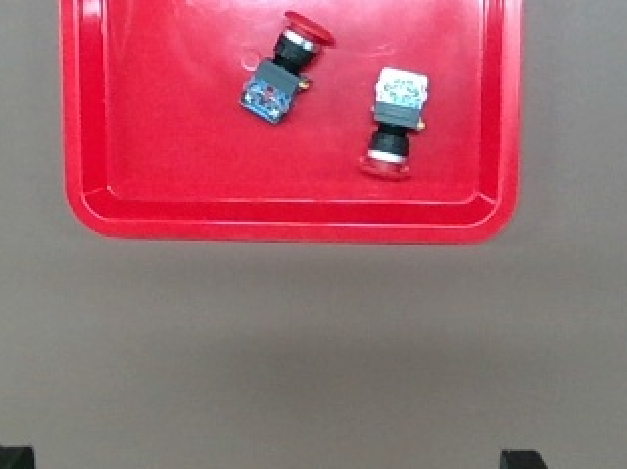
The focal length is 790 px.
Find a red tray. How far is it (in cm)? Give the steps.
Position in the image: (81, 61)
Endpoints: (61, 56), (522, 56)
Span in pixels = 522 - 61 = 461 px
Real span ≈ 33.3 cm
Distance = focal length × real span / span in pixels = 790 × 33.3 / 461 = 57.1 cm
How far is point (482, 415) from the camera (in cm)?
61.1
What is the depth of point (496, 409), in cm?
61.0
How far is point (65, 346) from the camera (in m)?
0.630
